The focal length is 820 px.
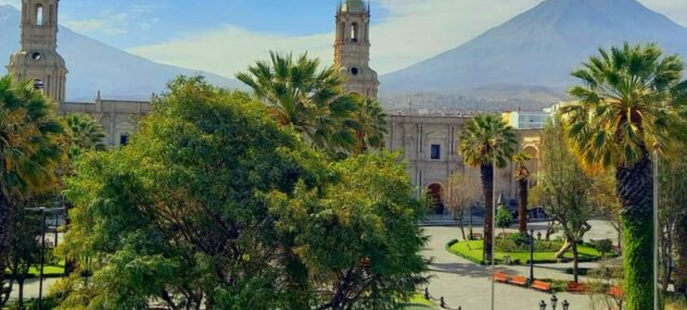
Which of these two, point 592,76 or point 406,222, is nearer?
point 406,222

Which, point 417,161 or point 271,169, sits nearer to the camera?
point 271,169

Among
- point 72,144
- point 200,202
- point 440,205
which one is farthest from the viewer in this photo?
point 440,205

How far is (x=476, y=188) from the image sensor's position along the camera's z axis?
194 ft

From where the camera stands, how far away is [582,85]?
2198 centimetres

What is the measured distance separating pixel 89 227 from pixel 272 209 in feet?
14.4

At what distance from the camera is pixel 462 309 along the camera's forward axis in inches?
1307

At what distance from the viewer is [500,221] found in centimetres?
5583

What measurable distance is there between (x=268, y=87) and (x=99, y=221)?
28.7 feet

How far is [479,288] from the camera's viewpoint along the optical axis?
3758cm

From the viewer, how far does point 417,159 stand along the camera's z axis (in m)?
70.8

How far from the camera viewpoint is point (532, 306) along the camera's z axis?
33780 mm

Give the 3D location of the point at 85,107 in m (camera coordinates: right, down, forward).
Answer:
(-20.76, -3.82, 64.27)

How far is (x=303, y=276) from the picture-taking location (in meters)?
17.4

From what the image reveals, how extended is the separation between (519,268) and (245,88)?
66.2ft

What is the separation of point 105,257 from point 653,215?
12341 millimetres

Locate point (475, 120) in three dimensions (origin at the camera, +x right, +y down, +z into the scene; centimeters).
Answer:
(749, -199, 4734)

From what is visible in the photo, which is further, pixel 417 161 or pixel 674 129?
pixel 417 161

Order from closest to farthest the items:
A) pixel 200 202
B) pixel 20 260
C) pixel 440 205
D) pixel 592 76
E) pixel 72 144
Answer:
pixel 200 202 < pixel 592 76 < pixel 20 260 < pixel 72 144 < pixel 440 205

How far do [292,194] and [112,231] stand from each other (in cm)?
386

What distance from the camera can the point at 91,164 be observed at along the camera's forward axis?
17.5 m

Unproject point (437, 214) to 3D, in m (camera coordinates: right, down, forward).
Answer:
(7.61, 4.83, 67.60)

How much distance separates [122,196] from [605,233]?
154 ft
